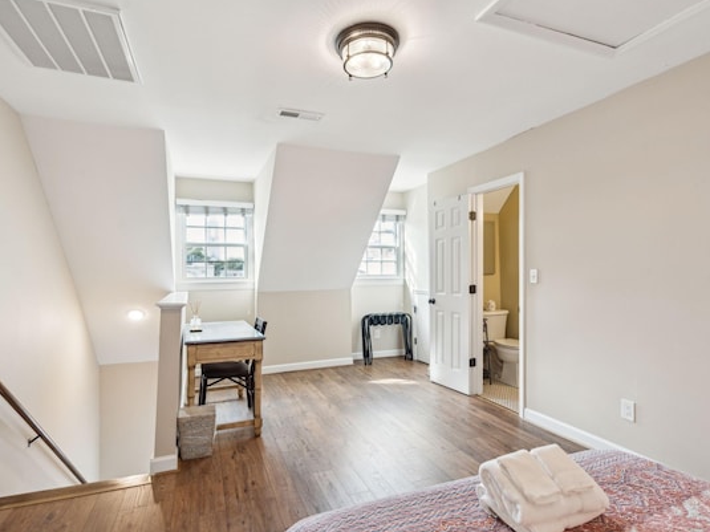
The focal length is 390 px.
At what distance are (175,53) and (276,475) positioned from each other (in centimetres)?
257

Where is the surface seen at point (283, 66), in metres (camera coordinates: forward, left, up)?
(2.29, 0.42, 1.18)

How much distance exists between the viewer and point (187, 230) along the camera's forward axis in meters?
4.88

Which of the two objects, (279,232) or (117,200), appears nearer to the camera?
(117,200)

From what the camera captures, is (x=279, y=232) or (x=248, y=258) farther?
(x=248, y=258)

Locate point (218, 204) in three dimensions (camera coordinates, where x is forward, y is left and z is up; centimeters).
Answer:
(492, 174, 78)

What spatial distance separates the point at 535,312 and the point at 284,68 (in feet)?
8.73

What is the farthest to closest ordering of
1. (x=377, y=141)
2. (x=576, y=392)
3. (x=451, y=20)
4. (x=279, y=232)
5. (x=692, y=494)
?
(x=279, y=232) → (x=377, y=141) → (x=576, y=392) → (x=451, y=20) → (x=692, y=494)

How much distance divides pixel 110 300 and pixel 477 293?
12.5 ft

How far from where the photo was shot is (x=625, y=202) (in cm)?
260

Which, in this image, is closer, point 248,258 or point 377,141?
point 377,141

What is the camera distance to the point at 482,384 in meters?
4.11

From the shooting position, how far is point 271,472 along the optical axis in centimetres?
251

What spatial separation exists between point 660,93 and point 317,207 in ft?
9.71

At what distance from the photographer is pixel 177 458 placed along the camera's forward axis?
101 inches

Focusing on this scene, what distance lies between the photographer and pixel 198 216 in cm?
493

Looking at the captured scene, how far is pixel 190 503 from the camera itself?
7.12 ft

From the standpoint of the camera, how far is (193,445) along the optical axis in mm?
2661

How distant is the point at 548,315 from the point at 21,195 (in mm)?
4171

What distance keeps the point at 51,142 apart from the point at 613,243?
4.26 meters

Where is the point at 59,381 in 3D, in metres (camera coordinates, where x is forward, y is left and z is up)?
(3.37, 2.59, -1.01)

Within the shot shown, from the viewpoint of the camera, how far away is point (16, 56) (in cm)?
212

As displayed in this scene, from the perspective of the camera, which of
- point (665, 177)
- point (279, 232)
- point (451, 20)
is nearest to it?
point (451, 20)
